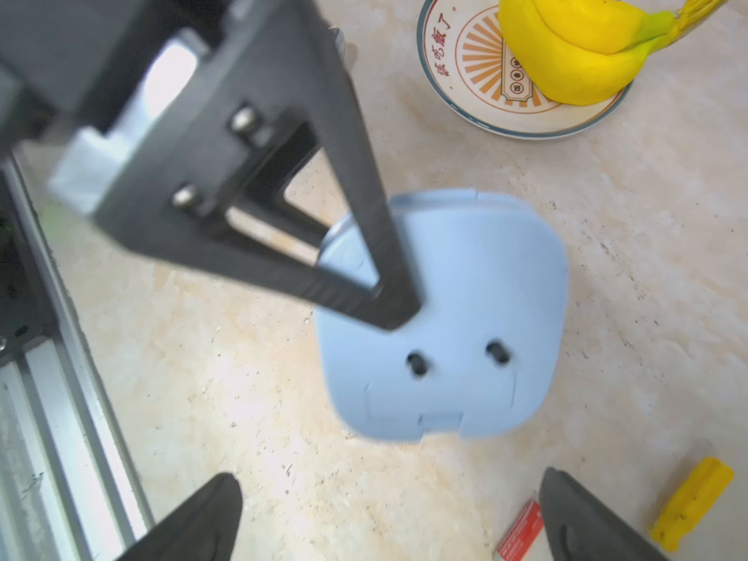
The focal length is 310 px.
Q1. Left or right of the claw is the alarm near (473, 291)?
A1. right

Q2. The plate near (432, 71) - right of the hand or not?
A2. Yes

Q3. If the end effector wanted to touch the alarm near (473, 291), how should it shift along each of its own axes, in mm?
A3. right by 25, up by 45, forward by 27

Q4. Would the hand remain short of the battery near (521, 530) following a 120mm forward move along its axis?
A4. No

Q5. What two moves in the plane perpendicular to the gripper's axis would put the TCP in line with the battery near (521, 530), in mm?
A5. right by 85, down by 134

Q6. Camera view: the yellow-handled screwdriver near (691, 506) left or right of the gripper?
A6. right

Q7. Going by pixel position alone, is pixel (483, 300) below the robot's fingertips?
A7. No

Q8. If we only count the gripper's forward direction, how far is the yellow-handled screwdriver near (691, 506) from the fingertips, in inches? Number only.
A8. 2.6

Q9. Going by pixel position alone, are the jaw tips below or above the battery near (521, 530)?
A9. Above

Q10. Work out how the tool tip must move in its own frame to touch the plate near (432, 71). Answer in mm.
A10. right by 33, up by 130, forward by 269

